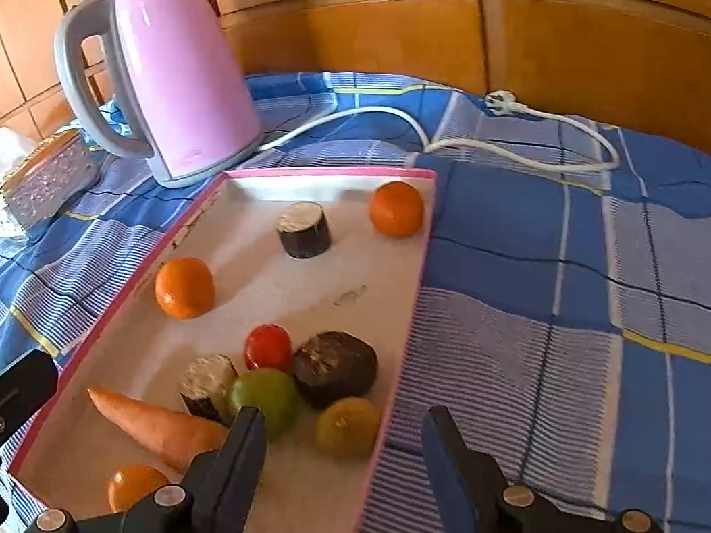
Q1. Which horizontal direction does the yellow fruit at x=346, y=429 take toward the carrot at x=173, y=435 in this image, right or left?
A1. left

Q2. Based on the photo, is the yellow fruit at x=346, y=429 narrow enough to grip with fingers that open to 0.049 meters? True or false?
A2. true

